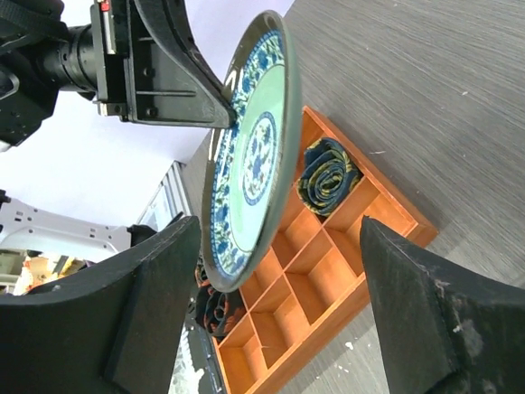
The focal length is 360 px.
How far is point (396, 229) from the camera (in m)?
0.414
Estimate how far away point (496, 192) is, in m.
0.348
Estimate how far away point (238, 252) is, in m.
0.200
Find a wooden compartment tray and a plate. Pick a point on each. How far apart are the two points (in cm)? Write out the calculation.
Wooden compartment tray: at (305, 290), depth ~ 45.9 cm
Plate: at (251, 163), depth ~ 21.3 cm
Gap in the image plane ~ 16.0 cm
Depth gap = 45.9 - 21.3 = 24.6 cm
Distance = sqrt(gap in the image plane**2 + depth gap**2) = sqrt(16.0**2 + 24.6**2) = 29.3 cm
